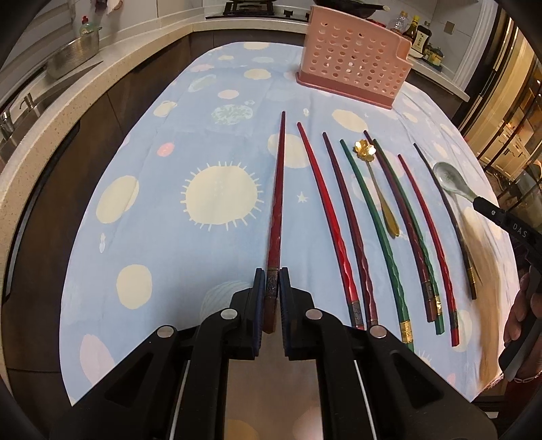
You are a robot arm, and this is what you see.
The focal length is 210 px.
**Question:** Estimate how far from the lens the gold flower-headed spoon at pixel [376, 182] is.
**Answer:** Approximately 19.9 cm.

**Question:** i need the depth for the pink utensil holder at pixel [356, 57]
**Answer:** Approximately 22.9 cm.

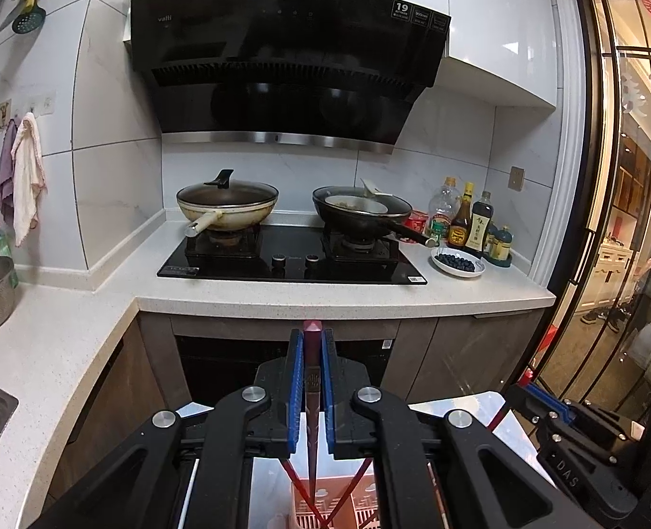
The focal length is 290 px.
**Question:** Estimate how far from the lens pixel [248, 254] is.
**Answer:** Approximately 85.2 cm.

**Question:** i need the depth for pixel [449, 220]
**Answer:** Approximately 114.4 cm.

